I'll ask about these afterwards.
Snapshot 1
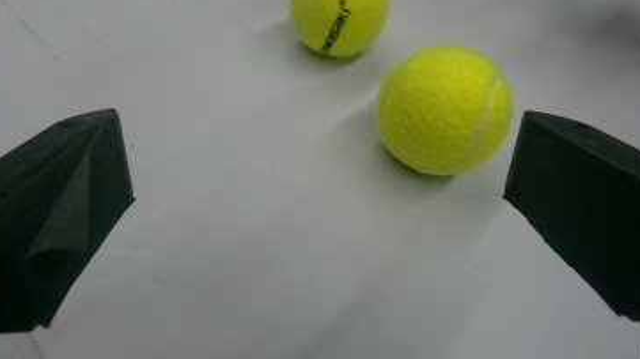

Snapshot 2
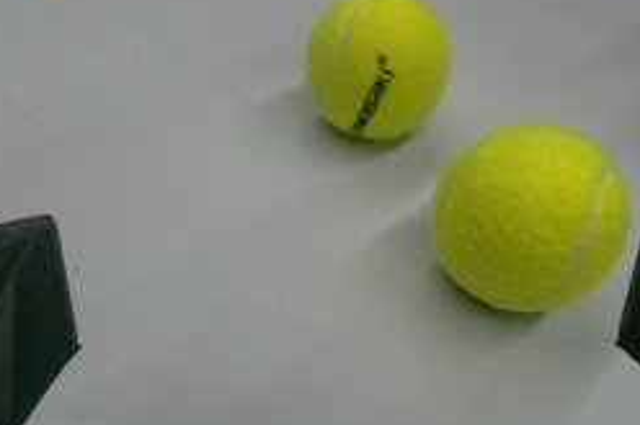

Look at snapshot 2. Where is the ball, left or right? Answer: Right
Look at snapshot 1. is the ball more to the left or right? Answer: Right
